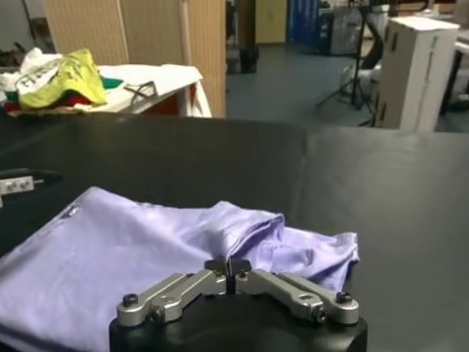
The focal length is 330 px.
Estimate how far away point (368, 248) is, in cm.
31.1
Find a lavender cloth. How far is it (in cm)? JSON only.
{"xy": [41, 302], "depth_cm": 24.3}
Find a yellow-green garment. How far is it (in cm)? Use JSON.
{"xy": [43, 86], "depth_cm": 79.0}
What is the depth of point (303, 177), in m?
0.437
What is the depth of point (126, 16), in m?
2.224
